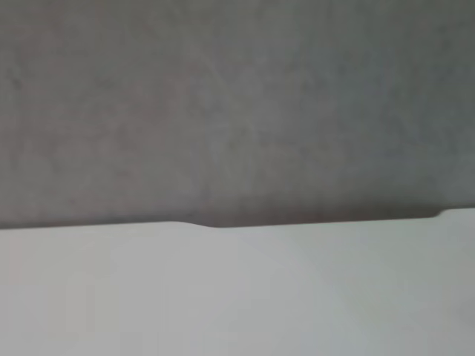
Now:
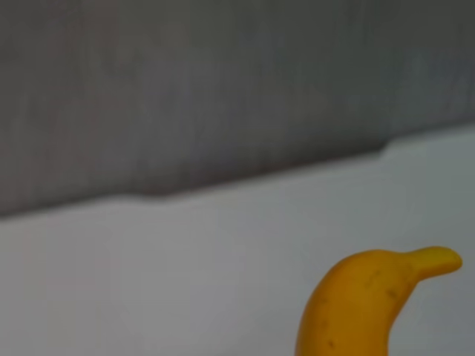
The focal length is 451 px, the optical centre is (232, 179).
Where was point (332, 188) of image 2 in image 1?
[384, 238]
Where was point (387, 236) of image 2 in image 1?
[441, 286]
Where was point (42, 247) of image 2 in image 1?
[106, 253]
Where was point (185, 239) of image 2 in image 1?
[238, 263]
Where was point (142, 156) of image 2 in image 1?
[203, 187]
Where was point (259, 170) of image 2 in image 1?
[310, 217]
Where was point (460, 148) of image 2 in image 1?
out of view
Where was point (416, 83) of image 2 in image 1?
[471, 151]
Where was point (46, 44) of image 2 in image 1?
[138, 74]
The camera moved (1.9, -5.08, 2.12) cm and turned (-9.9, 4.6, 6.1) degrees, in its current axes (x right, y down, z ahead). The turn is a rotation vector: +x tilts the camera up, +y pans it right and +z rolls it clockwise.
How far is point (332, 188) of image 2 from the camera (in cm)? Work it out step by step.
Same point in image 1: (384, 238)
Lens distortion: small
Without the rotation = (384, 238) rotated by (9.9, -4.6, -6.1) degrees = (345, 145)
Shift in y = 145 - 188 = -43 px
Pixels from centre = 145 - 179 = -34 px
Depth = (focal length * move down - pixels from centre * move ahead) / shift = (451 * (-5.08) - (-34) * 2.12) / (-43) = (-2291.08 - (-72.08)) / (-43) = -2219 / (-43) = 51.6 cm
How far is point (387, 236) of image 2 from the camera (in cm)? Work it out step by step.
Same point in image 1: (441, 286)
Lens distortion: small
Without the rotation = (441, 286) rotated by (9.9, -4.6, -6.1) degrees = (400, 185)
Shift in y = 185 - 236 = -51 px
Pixels from centre = 185 - 179 = 6 px
Depth = (focal length * move down - pixels from centre * move ahead) / shift = (451 * (-5.08) - 6 * 2.12) / (-51) = (-2291.08 - 12.72) / (-51) = -2303.8 / (-51) = 45.2 cm
